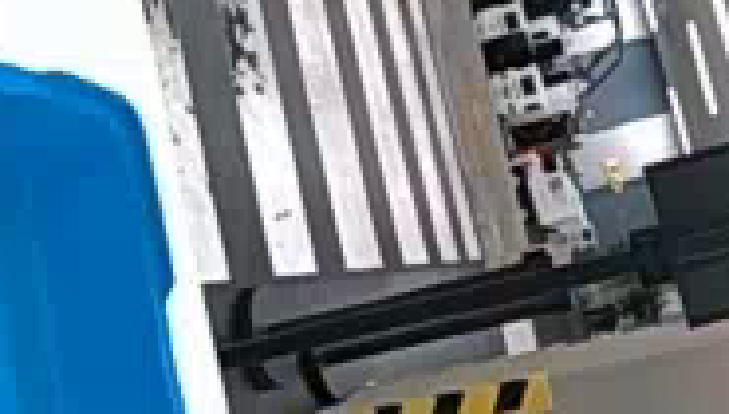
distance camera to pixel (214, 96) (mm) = 2663
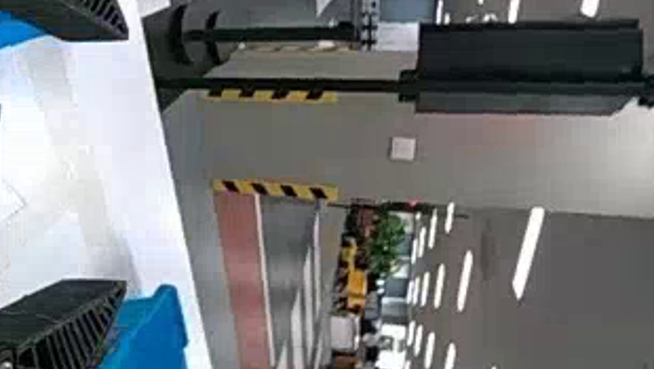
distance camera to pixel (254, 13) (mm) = 3505
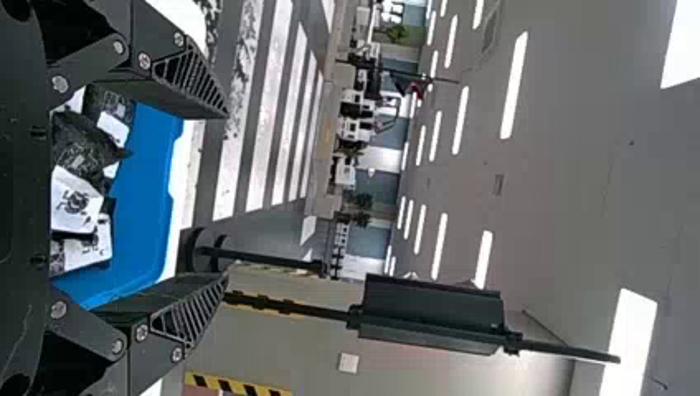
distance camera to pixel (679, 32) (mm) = 2029
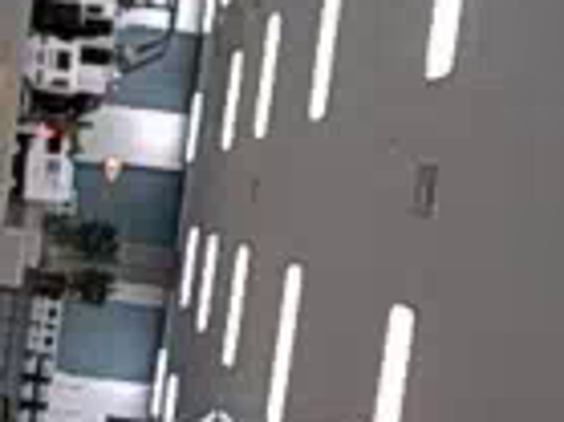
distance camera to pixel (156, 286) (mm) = 10576
